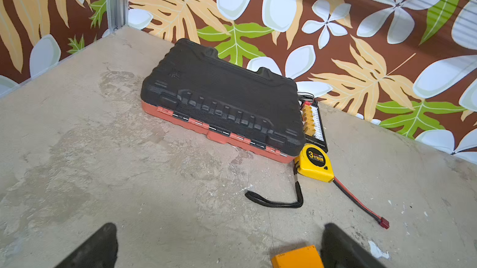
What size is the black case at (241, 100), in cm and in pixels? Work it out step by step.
True size ≈ 25.7 cm
Opposite edges: (155, 68), (301, 122)
Size in the image = sqrt((301 - 155)^2 + (122 - 68)^2) = 156 px
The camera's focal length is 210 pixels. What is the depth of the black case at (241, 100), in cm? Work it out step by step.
Distance from the camera = focal length * true size / size in the image = 210 * 25.7 / 156 = 34.6 cm
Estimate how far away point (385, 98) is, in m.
0.532
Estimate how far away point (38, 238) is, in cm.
19.9
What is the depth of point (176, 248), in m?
0.225
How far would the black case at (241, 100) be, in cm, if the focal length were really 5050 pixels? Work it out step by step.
Distance from the camera = focal length * true size / size in the image = 5050 * 25.7 / 156 = 832.0 cm
